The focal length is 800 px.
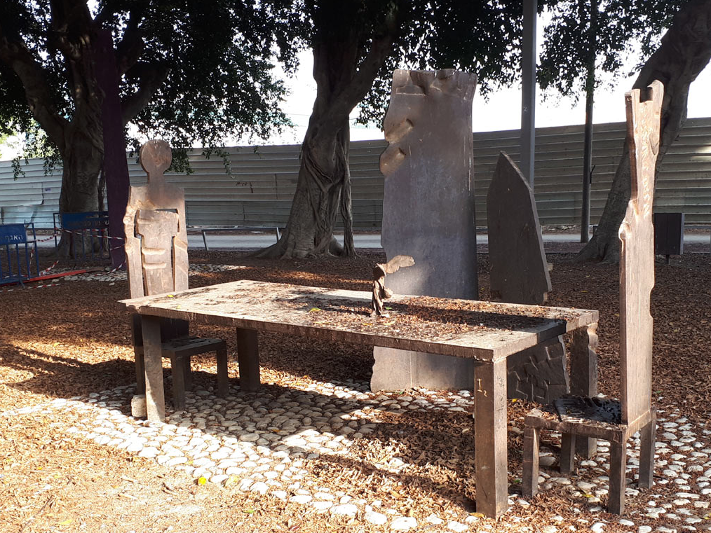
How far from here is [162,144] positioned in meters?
5.80

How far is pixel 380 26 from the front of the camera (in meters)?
11.9

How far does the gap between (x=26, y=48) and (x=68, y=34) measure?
3.50ft

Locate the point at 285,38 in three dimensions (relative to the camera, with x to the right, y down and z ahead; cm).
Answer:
(-120, -392, 1407)

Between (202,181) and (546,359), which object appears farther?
(202,181)

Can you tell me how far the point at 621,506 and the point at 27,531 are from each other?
258cm

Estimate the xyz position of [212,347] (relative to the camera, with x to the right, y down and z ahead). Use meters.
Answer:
(-0.98, 0.56, 5.52)

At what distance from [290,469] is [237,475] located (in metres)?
0.27

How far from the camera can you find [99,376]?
6.19m

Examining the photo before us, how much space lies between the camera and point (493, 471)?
3.43 metres

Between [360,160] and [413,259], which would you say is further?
[360,160]

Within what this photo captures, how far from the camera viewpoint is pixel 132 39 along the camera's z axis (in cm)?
1341

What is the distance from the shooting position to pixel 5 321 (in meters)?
8.60

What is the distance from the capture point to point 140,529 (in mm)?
3451

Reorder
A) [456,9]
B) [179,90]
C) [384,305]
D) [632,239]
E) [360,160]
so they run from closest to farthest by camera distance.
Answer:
[632,239] → [384,305] → [456,9] → [179,90] → [360,160]

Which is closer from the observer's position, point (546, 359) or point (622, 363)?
point (622, 363)

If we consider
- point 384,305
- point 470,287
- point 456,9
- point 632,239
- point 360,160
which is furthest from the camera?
point 360,160

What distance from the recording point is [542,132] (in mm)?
18402

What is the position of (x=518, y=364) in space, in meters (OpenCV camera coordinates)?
(1.05, 0.63, 5.11)

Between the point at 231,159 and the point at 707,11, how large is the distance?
14008 millimetres

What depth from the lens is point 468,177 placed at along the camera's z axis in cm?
547

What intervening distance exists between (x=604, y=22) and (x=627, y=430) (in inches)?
396

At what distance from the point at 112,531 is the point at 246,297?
1.99 m
